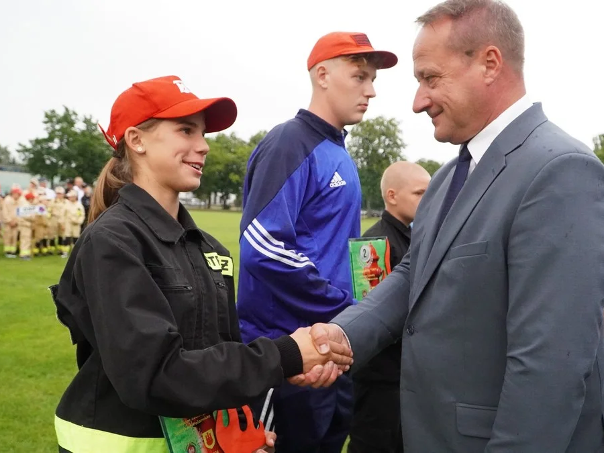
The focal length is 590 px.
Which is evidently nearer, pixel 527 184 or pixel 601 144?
pixel 527 184

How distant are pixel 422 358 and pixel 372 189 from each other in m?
73.9

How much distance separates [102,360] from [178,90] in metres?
1.18

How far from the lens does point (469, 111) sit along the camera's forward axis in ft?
7.58

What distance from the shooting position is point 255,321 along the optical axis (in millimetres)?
3415

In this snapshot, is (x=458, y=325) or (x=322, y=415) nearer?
(x=458, y=325)

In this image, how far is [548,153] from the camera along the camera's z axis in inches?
78.0

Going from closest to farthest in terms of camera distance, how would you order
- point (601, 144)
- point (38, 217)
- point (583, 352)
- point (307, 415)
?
point (583, 352) → point (307, 415) → point (38, 217) → point (601, 144)

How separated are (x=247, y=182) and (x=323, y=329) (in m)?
1.21

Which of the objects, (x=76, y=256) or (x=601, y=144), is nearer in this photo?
(x=76, y=256)

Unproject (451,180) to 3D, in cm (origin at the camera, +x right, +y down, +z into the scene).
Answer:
(65, -20, 252)

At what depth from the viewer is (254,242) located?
3.19m

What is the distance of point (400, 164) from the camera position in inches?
222

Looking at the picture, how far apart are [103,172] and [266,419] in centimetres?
162

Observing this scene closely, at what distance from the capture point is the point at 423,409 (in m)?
2.25

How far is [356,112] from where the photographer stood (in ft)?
12.0

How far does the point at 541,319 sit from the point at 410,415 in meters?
0.74

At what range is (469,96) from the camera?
2.28 meters

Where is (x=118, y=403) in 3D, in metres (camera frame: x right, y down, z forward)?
(-0.70, 0.68, 2.28)

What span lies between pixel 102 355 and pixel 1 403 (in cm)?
504

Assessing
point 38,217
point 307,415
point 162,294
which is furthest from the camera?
point 38,217

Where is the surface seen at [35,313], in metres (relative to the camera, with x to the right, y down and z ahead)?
(-4.76, 1.56, 10.73)

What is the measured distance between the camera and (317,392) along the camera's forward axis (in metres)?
3.33
